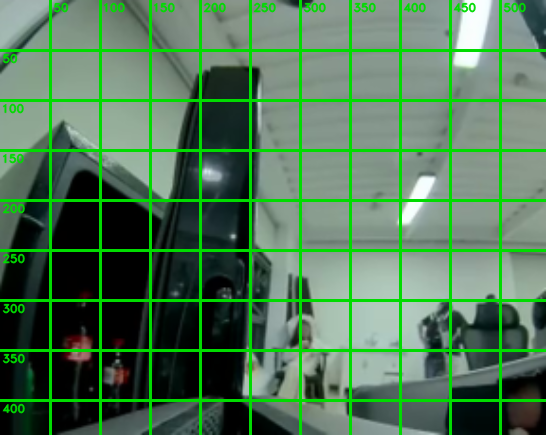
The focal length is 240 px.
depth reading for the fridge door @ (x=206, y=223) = 105 mm.
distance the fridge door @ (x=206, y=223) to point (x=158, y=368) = 65 mm.
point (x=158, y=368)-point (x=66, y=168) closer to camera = Point (x=158, y=368).
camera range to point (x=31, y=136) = 635 mm.
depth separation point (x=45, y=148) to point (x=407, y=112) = 2181 mm.
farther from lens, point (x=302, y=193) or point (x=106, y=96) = Point (x=302, y=193).
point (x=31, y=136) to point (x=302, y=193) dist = 3464 mm.
